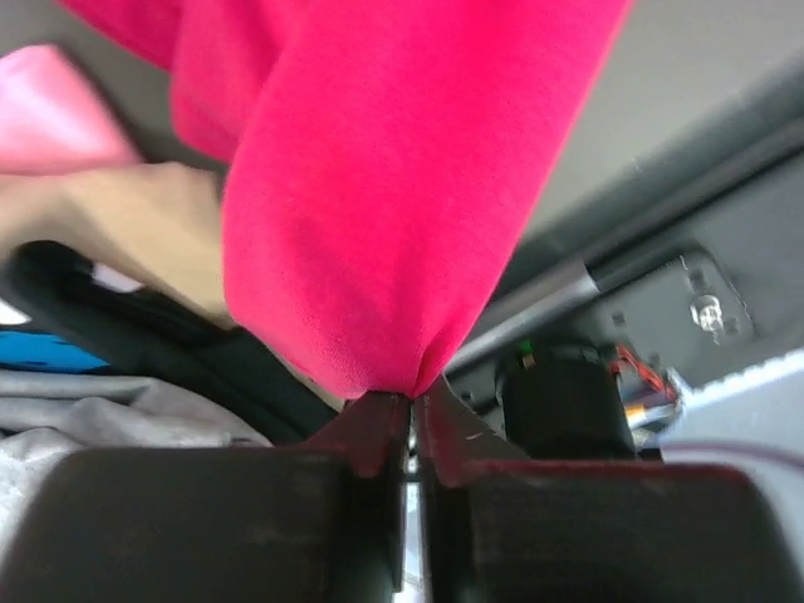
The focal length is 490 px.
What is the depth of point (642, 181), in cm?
21.5
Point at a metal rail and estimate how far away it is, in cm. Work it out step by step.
Pixel: (553, 299)
Edge pixels: (505, 298), (526, 335)
Span in pixels = sqrt((526 - 505)**2 + (335 - 298)**2) = 43 px
Real span ~ 2.4 cm
Depth = focal length * real span / span in pixels = 490 * 2.4 / 43 = 27.3 cm
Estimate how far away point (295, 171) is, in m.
0.13
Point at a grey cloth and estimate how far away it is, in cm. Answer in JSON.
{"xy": [113, 421], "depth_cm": 18.5}
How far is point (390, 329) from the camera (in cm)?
12.4
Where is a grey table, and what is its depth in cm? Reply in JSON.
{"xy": [704, 63], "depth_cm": 17.9}
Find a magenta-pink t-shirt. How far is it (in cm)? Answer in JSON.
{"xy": [377, 189], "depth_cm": 12.7}
